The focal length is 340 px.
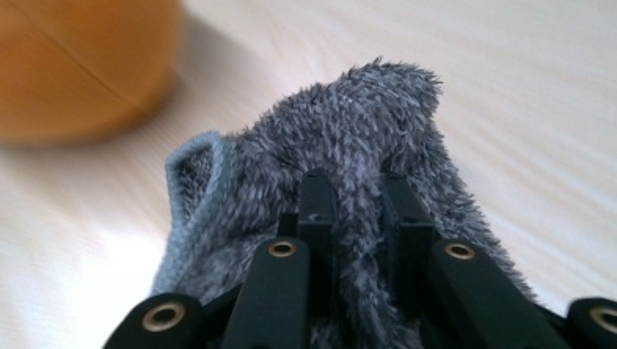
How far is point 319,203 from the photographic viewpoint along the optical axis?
0.254ft

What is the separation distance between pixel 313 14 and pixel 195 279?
0.183 meters

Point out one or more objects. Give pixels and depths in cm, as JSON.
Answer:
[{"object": "plush", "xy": [62, 52], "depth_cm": 13.0}]

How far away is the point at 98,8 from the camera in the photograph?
0.130m

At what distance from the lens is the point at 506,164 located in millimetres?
147

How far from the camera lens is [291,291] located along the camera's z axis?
5.7 cm

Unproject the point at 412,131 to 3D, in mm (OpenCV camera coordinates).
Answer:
(28, -12, 92)

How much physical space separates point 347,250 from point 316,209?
1.3 cm

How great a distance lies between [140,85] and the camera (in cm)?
16.0

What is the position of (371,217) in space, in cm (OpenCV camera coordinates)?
(1.5, 1.0, 8.2)

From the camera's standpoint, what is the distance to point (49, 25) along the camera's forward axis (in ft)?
0.405

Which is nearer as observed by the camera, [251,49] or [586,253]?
[586,253]

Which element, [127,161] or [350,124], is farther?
[127,161]

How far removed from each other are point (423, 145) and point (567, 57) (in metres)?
0.152

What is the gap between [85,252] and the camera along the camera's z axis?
0.438 ft

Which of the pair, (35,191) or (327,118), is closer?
(327,118)

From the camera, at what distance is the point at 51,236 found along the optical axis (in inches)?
5.43

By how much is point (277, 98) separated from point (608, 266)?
0.507ft
